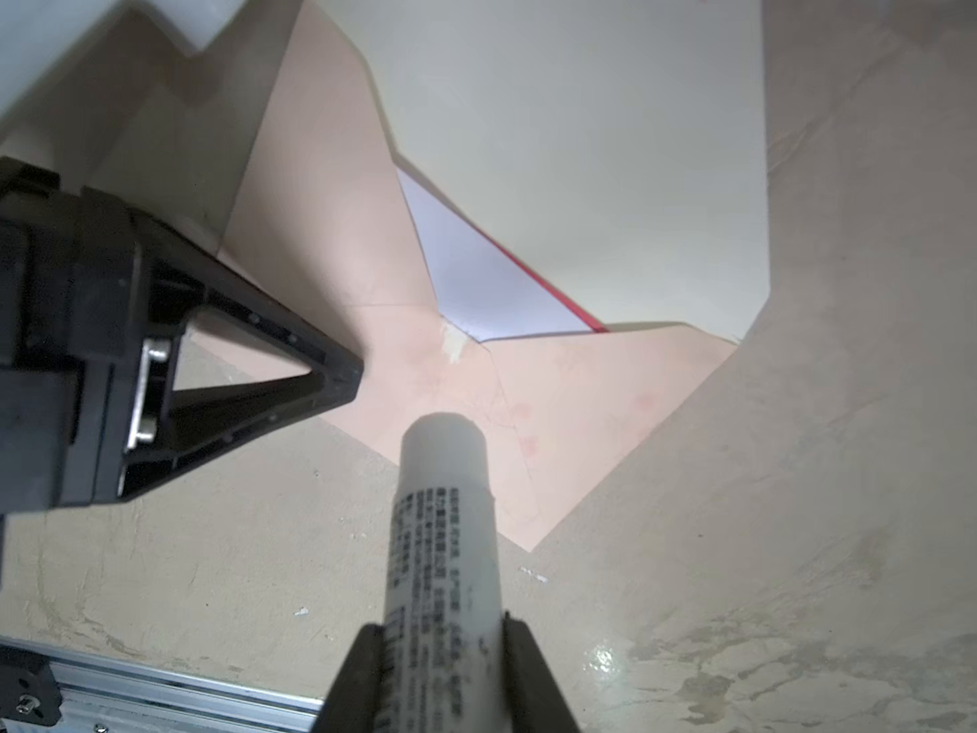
After turning the picture upside down, would the envelope located at (563,400) end up nearer the top edge than the white glue tube located at (443,721)? Answer: no
Turn the image a quarter turn counterclockwise. Which of the envelope located at (563,400) or the white glue tube located at (443,721) would then be further right? Answer: the white glue tube
